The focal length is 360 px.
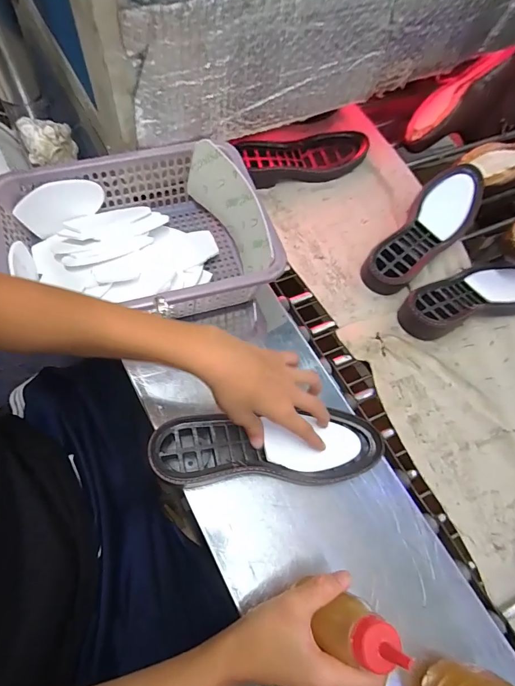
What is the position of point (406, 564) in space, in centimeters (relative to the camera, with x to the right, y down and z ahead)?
(15.9, 24.6, 37.3)

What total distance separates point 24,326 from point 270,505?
30.3cm

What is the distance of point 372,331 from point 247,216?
0.780 feet

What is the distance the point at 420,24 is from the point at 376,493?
61.9cm

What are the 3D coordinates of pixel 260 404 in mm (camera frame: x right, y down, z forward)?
(0, 65, 338)

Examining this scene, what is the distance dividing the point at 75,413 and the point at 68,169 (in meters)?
0.311

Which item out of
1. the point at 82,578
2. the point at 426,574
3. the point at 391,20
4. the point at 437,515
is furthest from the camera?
the point at 391,20

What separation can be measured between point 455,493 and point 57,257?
586 mm

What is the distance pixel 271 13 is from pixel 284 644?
0.655 m

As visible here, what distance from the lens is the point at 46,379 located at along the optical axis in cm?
45.3

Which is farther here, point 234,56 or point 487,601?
point 234,56

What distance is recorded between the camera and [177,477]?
34.8cm

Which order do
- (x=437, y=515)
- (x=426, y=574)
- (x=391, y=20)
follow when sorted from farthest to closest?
(x=391, y=20) > (x=437, y=515) > (x=426, y=574)

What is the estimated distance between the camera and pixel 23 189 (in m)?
0.471

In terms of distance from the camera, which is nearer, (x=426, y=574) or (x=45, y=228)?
(x=426, y=574)

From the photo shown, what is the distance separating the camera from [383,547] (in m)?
0.379

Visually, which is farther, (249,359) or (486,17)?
(486,17)

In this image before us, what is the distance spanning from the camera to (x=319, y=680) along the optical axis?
0.247m

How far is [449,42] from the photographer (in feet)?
2.092

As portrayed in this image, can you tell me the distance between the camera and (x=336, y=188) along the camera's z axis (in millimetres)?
688

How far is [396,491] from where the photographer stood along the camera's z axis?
1.345 feet

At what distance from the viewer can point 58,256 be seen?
471 millimetres

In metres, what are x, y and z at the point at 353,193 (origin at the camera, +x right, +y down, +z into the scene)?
(0.153, -0.237, 0.688)
